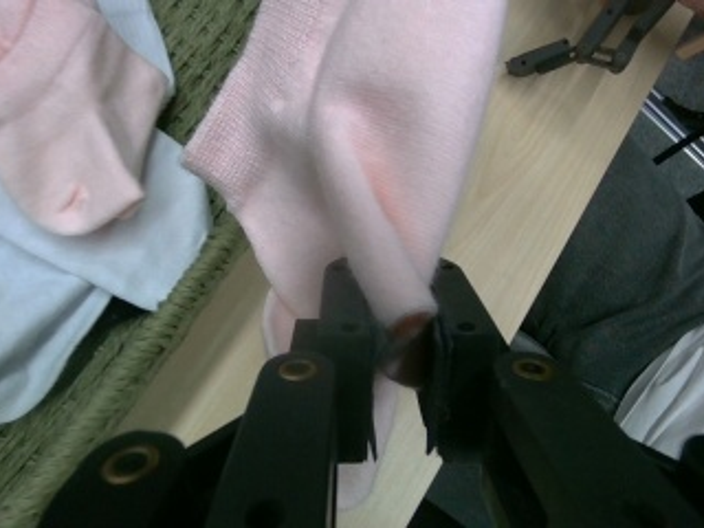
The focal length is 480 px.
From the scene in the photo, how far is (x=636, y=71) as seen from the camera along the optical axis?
371 millimetres

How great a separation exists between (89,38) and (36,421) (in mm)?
171

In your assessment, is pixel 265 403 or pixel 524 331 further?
pixel 524 331

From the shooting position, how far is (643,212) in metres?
0.43

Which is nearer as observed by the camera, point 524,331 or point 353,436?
point 353,436

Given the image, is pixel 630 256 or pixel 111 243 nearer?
pixel 111 243

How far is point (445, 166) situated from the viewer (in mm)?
92

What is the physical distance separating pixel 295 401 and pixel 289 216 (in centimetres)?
6.3

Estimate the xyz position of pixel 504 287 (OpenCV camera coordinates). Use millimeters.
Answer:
(100, 15, 314)

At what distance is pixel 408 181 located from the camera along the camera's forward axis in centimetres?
9.4

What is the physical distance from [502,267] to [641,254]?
0.637 feet

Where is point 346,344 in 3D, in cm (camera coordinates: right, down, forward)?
(-0.1, 1.3, 7.9)

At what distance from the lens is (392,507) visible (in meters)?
0.28

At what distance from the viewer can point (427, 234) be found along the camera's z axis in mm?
96

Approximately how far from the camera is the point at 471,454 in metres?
0.08

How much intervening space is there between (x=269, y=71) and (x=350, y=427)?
0.237 ft

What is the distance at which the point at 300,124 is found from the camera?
9.7 centimetres
